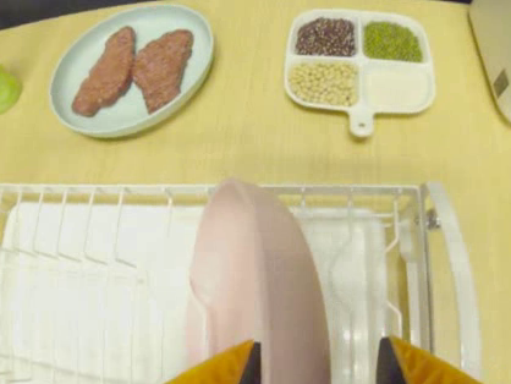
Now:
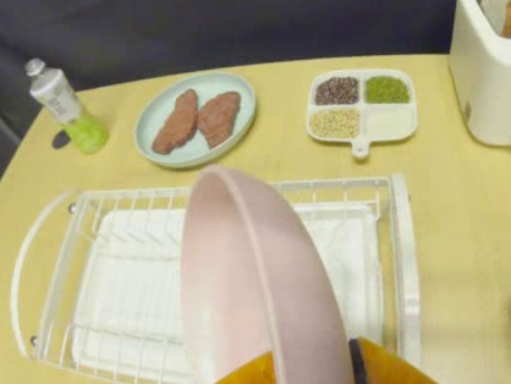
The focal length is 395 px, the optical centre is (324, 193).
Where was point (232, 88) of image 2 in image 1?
[183, 25]
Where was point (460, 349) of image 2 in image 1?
out of view
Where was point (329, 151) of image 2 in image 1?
[315, 120]
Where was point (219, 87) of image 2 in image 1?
[165, 24]
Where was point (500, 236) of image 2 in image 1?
out of view
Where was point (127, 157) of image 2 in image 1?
[42, 120]
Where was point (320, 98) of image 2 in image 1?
[303, 45]
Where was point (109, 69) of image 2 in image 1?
[27, 4]
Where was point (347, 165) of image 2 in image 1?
[340, 143]
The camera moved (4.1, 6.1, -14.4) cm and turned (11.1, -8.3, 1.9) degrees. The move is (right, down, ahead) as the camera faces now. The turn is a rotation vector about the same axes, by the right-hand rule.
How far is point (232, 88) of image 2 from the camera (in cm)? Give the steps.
Match in image 1: (183, 25)
Lens distortion: too large to triangulate
Estimated depth ≈ 64.3 cm
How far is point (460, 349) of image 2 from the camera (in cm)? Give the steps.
Match in image 1: out of view, so can't triangulate
Estimated depth ≈ 36.4 cm
